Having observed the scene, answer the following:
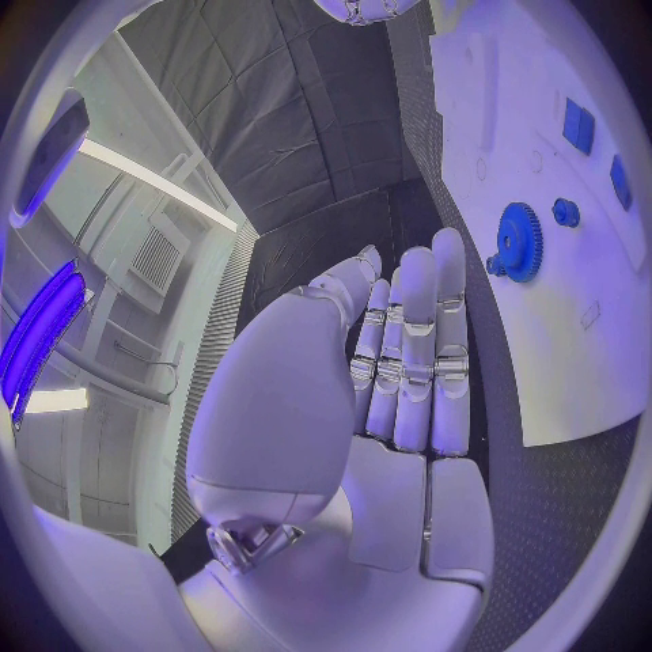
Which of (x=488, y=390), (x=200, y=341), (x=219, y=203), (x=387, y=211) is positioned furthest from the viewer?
(x=219, y=203)

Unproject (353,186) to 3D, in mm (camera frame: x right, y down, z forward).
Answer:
(156, -693, 999)

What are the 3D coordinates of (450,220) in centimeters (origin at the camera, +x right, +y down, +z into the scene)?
(22.3, -15.6, 27.1)

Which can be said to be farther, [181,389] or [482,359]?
[181,389]

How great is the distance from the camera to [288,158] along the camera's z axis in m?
0.877

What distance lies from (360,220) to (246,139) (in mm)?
763

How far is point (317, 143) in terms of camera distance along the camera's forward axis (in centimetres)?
81.0

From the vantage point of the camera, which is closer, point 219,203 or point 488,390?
point 488,390

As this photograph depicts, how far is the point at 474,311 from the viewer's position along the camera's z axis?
22.8 centimetres

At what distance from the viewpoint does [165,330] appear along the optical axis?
138.9 centimetres

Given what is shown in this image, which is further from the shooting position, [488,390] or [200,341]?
[200,341]

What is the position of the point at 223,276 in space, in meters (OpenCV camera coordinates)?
(-0.879, -0.341, 1.368)

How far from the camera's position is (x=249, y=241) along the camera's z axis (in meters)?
1.404

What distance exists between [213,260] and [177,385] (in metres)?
0.986

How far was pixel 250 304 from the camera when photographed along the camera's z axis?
1.082m

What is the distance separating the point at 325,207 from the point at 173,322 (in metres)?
1.611

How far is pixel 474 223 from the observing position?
0.188 m

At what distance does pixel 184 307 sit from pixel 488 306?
2.013 m

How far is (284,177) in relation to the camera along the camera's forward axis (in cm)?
97.0

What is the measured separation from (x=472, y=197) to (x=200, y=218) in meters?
2.486

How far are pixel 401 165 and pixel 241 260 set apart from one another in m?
1.266

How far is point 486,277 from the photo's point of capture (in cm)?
18.0

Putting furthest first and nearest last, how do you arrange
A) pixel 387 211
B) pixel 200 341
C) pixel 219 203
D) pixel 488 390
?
pixel 219 203, pixel 200 341, pixel 387 211, pixel 488 390
